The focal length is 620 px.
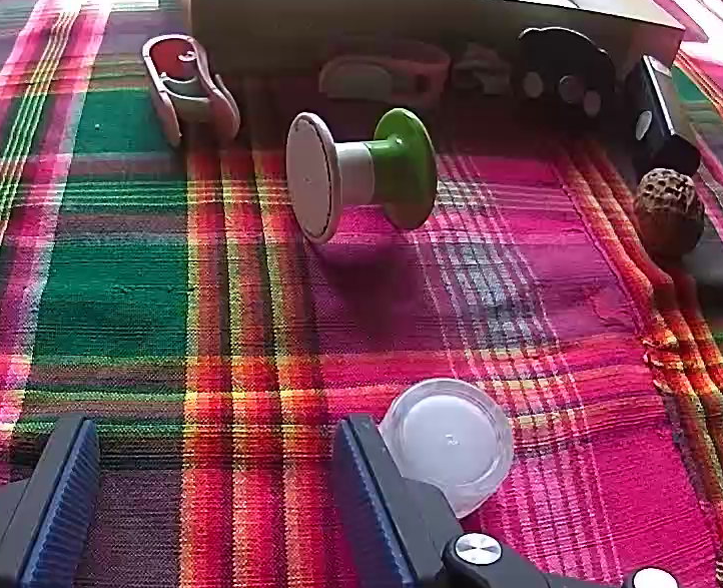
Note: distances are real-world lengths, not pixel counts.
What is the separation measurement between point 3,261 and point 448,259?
4.81 inches

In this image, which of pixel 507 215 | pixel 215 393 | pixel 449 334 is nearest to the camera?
pixel 215 393

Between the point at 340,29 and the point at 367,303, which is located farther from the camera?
the point at 340,29

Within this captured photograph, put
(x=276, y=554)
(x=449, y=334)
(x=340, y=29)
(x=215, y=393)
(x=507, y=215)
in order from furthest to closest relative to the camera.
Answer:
(x=340, y=29)
(x=507, y=215)
(x=449, y=334)
(x=215, y=393)
(x=276, y=554)

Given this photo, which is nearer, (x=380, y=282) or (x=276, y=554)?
(x=276, y=554)

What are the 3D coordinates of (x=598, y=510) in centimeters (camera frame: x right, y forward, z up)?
(5.7, 13.1, -4.9)

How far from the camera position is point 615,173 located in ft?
0.73

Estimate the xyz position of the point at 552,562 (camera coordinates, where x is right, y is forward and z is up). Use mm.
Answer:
(44, 120, -57)

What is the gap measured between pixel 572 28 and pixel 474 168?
100 millimetres

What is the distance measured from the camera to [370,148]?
0.516 ft

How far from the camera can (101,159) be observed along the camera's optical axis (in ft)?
0.58

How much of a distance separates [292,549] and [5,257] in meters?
0.11

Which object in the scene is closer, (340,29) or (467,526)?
(467,526)

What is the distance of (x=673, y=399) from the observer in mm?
155

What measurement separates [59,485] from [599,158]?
0.21 meters

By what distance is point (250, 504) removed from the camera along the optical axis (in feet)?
0.39

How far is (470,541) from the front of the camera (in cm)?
8.3

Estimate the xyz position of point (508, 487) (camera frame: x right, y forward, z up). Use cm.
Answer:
(3.4, 13.2, -4.3)

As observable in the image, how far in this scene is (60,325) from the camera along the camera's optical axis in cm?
13.5

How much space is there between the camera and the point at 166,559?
4.19 inches

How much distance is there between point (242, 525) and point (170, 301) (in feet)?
0.20

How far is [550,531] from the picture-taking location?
12.6 centimetres

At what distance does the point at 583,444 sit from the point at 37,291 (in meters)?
0.14
